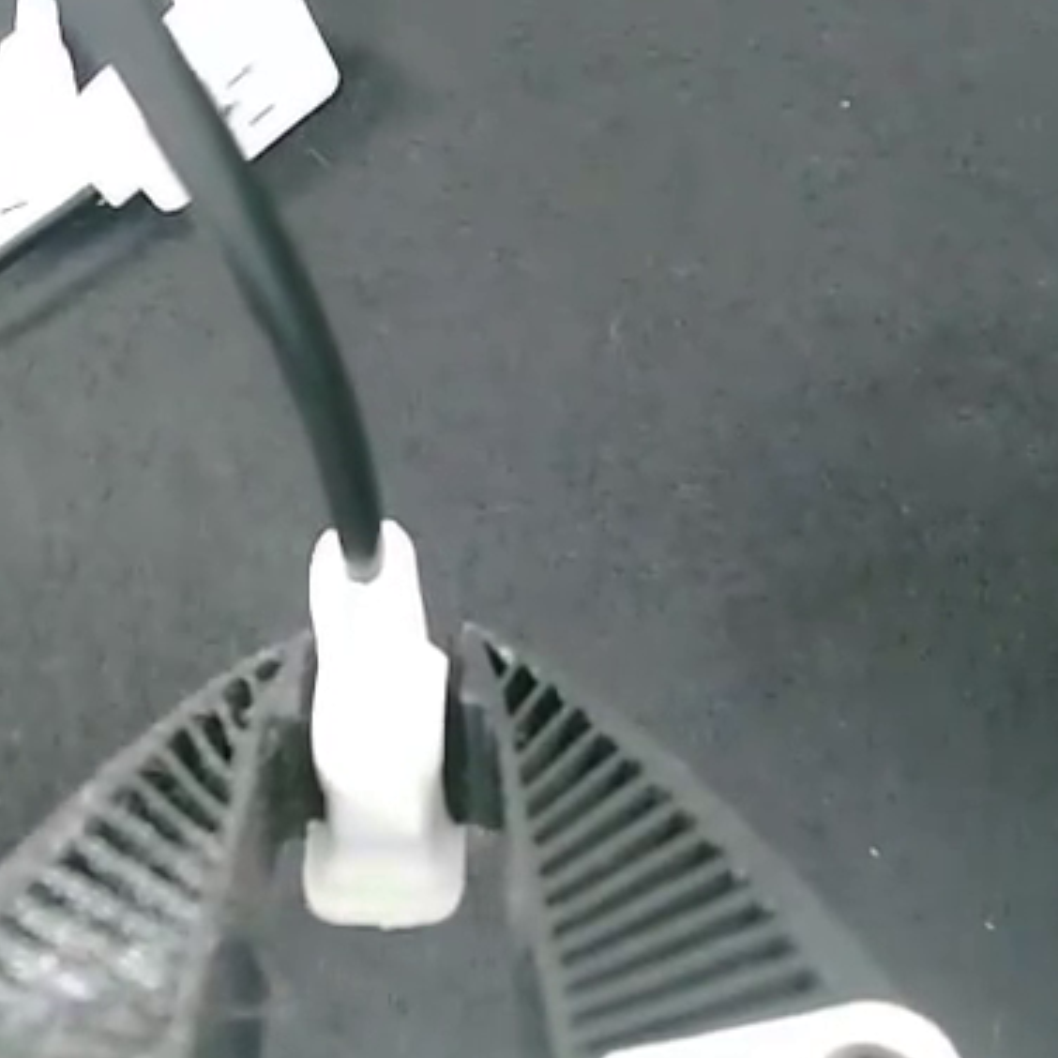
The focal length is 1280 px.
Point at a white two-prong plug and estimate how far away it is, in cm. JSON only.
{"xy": [378, 761], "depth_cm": 12.3}
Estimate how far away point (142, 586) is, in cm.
24.5
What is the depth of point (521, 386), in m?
0.241
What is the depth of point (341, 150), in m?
0.269
